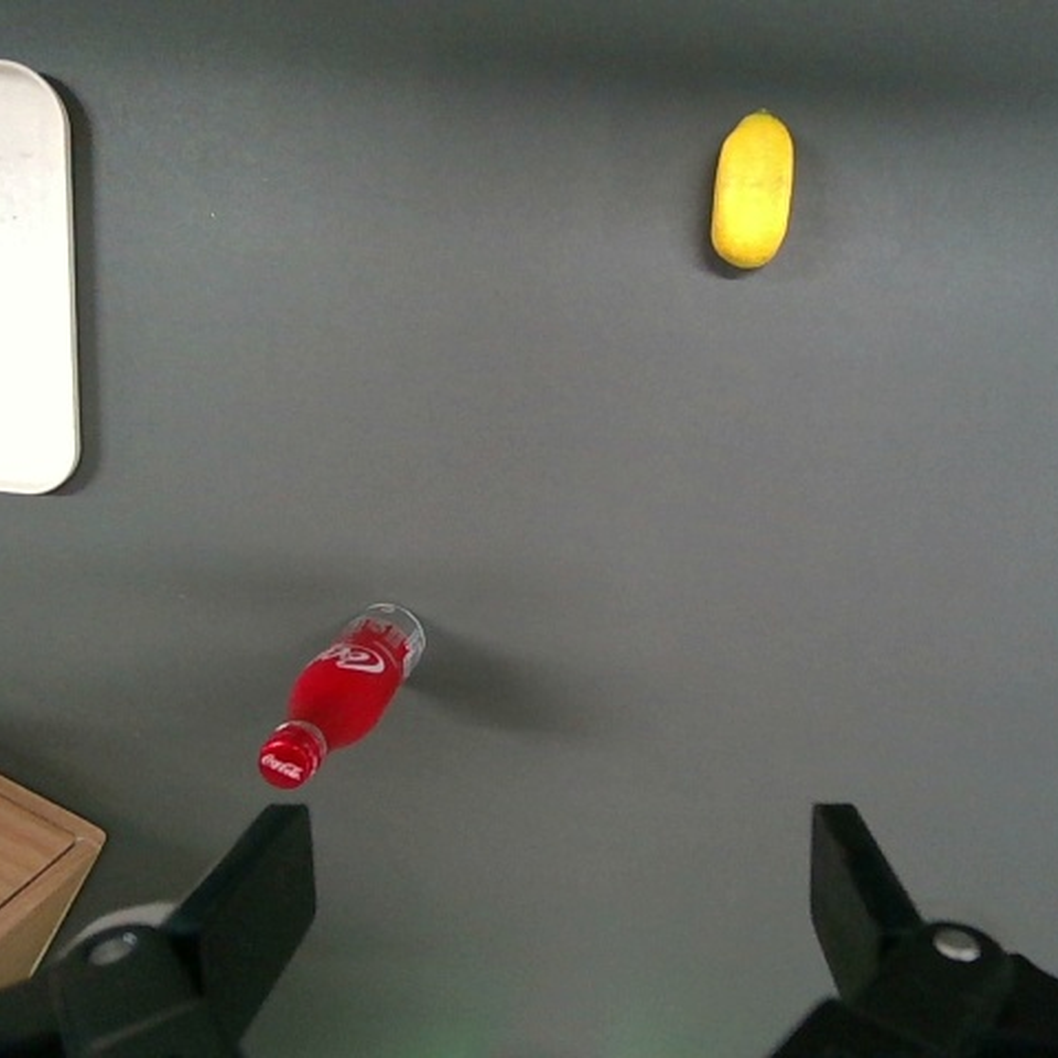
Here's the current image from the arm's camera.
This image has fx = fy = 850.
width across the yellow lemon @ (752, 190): 1.8 in
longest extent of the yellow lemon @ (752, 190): 3.6 in
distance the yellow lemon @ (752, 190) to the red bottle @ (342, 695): 14.7 in
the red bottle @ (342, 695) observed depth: 18.6 in
